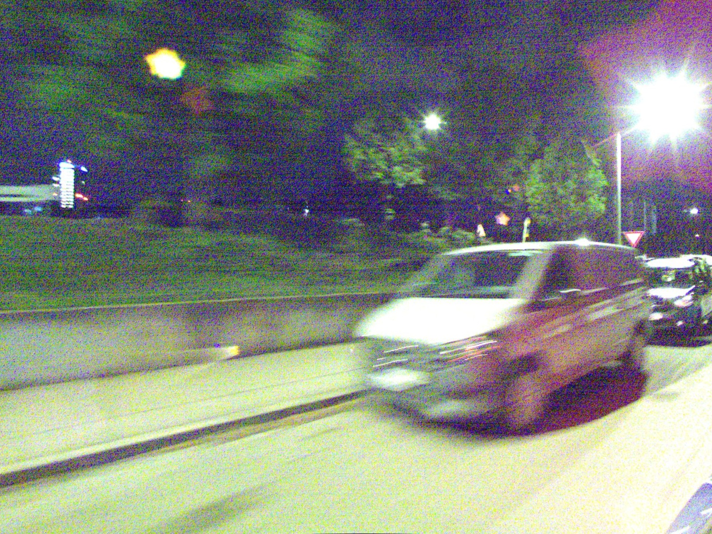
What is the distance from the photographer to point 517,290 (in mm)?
4544

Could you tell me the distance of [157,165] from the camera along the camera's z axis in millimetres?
10703

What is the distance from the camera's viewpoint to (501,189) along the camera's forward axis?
1650cm

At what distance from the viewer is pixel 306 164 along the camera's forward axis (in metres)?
10.7

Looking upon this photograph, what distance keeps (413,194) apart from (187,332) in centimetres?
5109

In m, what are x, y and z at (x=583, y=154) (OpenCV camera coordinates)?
(12.06, -5.71, 23.04)

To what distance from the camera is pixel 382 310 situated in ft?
16.8

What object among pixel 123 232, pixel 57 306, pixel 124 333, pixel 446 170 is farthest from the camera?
pixel 446 170

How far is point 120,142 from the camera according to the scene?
7755 millimetres

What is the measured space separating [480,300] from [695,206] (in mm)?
50154

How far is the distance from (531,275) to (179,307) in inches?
192

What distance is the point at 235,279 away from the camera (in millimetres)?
7865

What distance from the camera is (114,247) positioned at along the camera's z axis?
7.99 meters

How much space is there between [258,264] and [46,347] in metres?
3.66

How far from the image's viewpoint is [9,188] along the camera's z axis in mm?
9111

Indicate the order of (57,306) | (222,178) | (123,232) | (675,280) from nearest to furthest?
(57,306)
(123,232)
(222,178)
(675,280)

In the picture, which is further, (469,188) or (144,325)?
(469,188)

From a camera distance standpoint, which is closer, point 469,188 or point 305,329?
point 305,329

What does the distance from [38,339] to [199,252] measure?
2.98 m

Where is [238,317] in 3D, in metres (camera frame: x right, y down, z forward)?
(-1.88, 0.77, 7.14)

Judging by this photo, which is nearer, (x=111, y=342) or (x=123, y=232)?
(x=111, y=342)

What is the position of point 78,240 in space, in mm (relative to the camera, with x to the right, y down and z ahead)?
(-4885, -463, 7908)

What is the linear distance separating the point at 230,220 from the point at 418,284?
516 cm
